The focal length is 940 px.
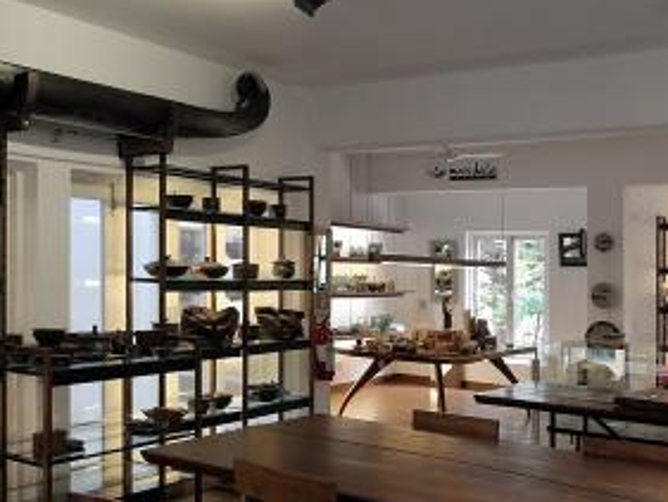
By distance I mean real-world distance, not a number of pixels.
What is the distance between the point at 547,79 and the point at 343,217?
1.99 metres

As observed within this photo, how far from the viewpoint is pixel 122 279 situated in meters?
5.76

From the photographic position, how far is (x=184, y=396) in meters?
6.16

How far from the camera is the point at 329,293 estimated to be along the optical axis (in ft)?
25.3

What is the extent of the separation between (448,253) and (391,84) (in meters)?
5.11

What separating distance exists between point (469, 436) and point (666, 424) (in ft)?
5.25

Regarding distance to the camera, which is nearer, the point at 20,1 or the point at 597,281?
the point at 20,1

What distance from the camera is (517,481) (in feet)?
11.8

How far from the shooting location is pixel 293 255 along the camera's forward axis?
281 inches

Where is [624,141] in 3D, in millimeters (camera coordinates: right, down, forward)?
(2687, -1000, 9961)

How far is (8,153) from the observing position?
15.9 ft

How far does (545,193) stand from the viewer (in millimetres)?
11404

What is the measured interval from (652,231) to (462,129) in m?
3.62

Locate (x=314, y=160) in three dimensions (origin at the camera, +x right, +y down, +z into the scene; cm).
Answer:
(-18, -67, 739)

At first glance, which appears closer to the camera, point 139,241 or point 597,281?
point 139,241

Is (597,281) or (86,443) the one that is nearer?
(86,443)

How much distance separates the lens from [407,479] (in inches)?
139

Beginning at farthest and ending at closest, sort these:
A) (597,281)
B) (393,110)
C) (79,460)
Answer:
1. (597,281)
2. (393,110)
3. (79,460)

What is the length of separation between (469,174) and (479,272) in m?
2.27

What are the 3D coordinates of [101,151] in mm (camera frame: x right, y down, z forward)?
(-1379, -590, 5484)

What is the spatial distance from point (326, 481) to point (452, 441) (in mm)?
1141

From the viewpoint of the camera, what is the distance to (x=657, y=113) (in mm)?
6357

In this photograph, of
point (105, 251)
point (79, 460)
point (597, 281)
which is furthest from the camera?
point (597, 281)
